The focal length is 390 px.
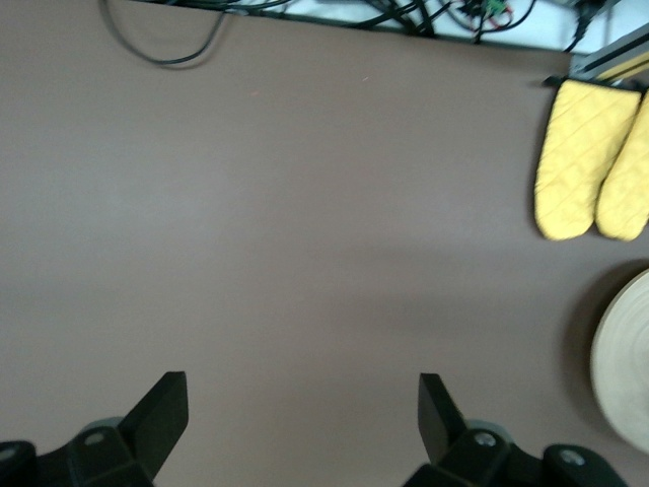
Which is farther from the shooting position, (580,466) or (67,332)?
(67,332)

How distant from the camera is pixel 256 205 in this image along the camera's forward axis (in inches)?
21.32

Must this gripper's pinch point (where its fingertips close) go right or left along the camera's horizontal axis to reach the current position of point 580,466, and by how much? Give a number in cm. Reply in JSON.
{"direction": "right", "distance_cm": 7.1}

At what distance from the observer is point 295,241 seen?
55.0 centimetres

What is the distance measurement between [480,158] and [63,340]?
2.084 feet

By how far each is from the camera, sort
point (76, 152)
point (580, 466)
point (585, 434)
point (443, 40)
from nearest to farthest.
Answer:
1. point (580, 466)
2. point (76, 152)
3. point (443, 40)
4. point (585, 434)

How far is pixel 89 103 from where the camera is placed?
515mm

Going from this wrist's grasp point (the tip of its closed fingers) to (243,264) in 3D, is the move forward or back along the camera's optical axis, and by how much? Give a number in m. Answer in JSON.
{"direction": "forward", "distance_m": 0.379}

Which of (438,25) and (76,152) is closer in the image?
(76,152)

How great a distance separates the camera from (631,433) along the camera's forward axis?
0.62 m

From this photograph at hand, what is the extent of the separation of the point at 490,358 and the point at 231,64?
0.56 meters

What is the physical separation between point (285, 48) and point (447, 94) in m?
0.24

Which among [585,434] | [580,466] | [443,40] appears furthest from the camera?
[585,434]

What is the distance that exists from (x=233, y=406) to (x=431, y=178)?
43.0 centimetres

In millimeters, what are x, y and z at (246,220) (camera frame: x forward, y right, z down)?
(541, -111, -37)

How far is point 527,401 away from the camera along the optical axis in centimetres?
60.0

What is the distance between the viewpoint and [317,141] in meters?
0.55

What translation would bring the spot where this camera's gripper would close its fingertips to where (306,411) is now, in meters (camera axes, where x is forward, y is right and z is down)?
(0.401, -0.020, 0.173)

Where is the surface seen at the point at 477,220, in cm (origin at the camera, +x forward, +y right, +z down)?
(57.7, 22.0, -4.0)

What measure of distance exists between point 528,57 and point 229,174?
465 millimetres

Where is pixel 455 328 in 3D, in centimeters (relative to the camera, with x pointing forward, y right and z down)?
(58.2, 19.0, 11.9)

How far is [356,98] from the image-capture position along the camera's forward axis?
55.0 cm

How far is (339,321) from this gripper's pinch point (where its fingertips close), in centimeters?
40.2

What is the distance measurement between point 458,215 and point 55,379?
23.87 inches

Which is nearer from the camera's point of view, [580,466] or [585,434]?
[580,466]

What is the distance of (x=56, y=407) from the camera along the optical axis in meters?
0.53

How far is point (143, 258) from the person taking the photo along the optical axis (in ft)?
1.74
